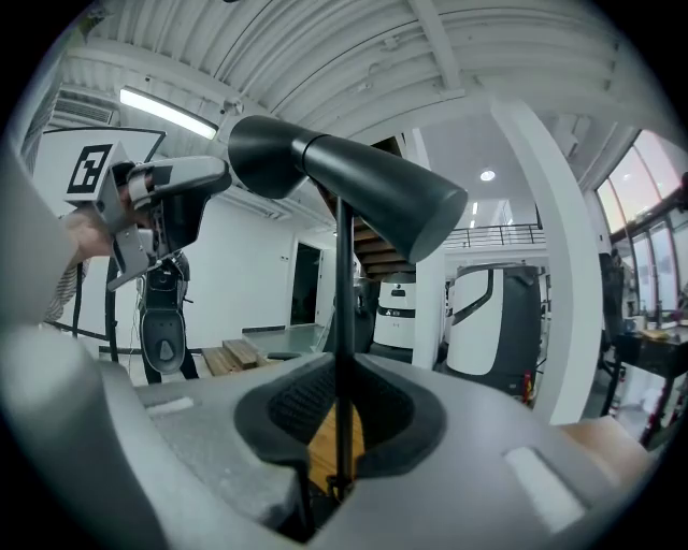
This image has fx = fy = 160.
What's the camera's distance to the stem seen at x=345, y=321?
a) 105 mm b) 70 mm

a) 105 mm

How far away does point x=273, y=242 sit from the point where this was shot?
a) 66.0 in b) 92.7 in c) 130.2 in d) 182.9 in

c) 130.2 in

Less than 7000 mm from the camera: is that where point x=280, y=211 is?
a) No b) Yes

b) Yes

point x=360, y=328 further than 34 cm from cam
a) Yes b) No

a) Yes

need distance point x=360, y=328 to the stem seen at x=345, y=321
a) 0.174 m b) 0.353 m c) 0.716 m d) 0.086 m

c) 0.716 m

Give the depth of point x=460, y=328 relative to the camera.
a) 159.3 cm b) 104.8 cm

b) 104.8 cm

